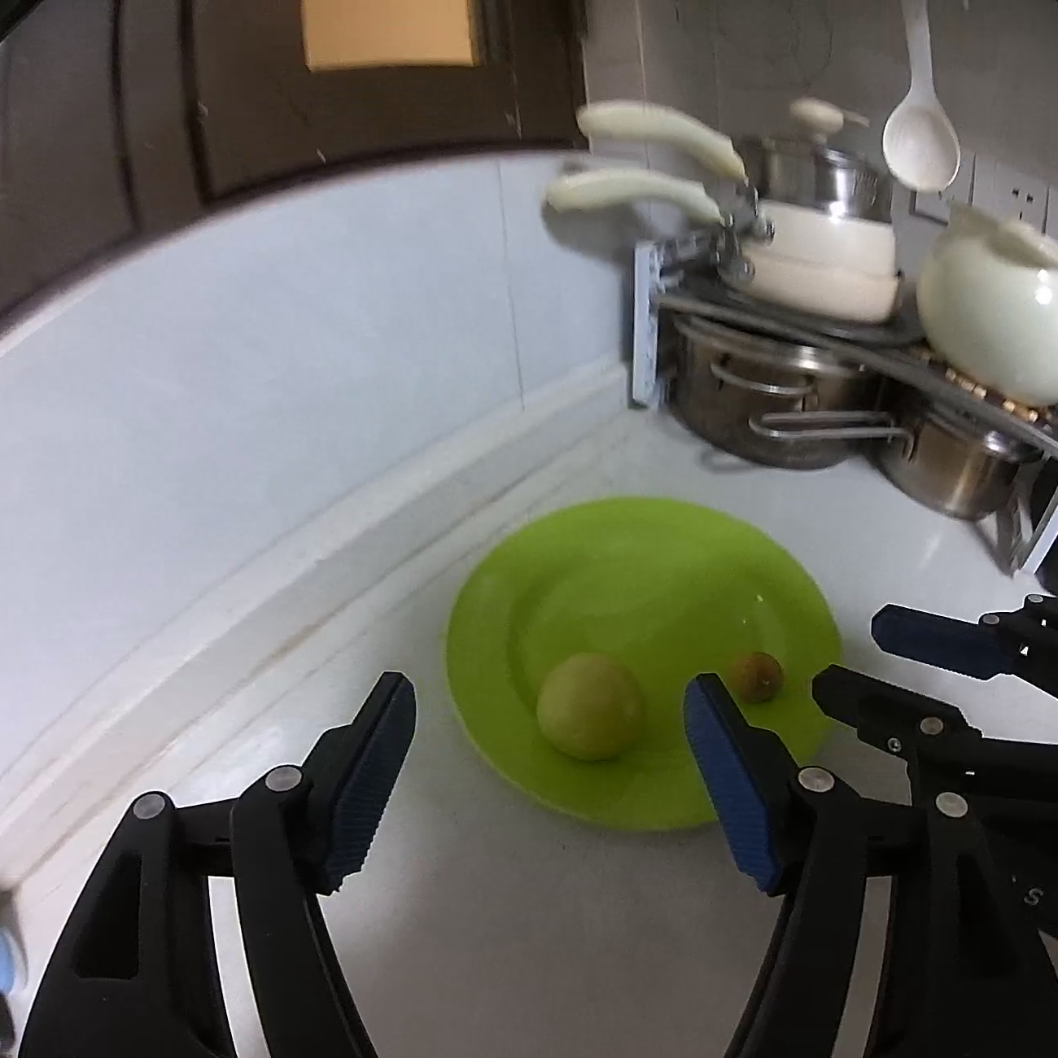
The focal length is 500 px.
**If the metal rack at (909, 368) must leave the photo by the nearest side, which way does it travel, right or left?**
Right.

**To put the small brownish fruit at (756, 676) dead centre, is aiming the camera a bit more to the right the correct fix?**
Yes.

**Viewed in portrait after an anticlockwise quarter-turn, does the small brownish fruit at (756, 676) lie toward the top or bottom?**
Top.

